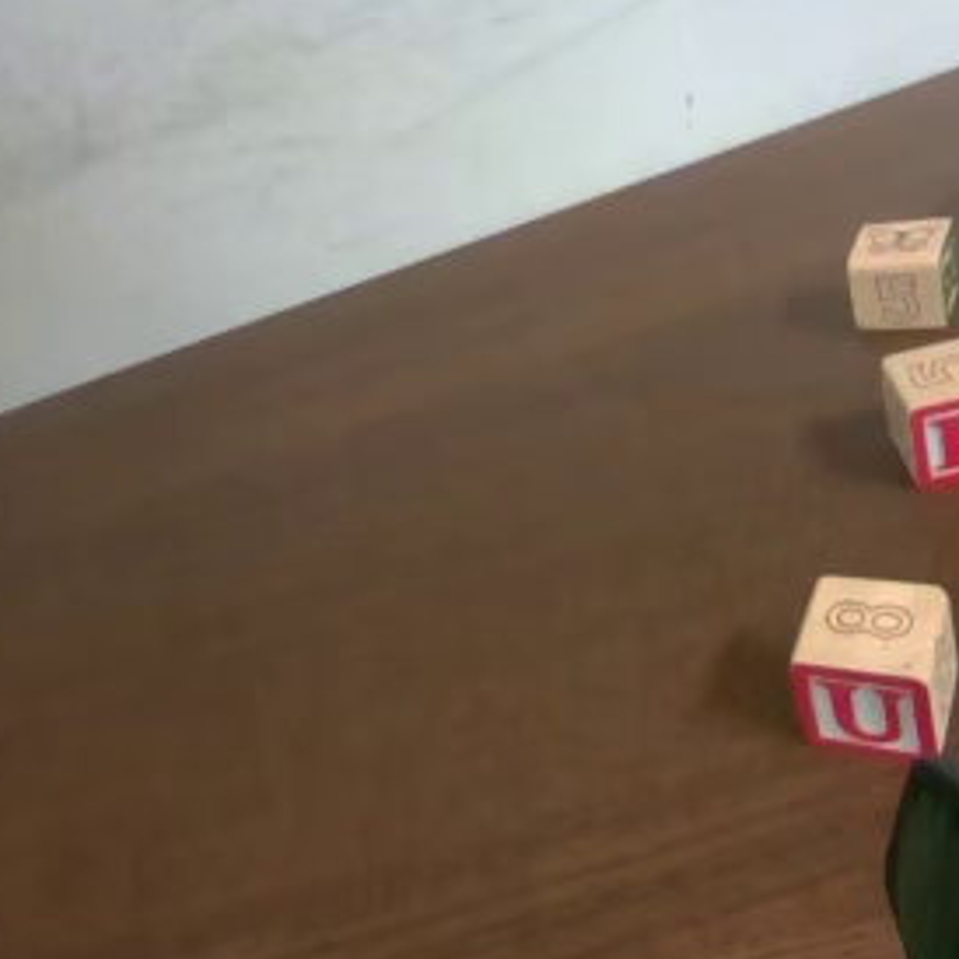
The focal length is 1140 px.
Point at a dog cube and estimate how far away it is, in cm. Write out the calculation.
Pixel: (873, 656)
Opposite edges: (868, 752), (881, 581)
Size in pixels = sqrt((881 - 868)^2 + (752 - 581)^2) = 171 px
Actual size: about 4.1 cm
Distance from the camera = focal length * actual size / size in pixels = 1140 * 4.1 / 171 = 27.3 cm
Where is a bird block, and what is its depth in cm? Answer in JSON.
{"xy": [950, 390], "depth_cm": 32.8}
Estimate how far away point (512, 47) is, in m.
0.568
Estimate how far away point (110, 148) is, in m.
0.587
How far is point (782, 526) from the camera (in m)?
0.352
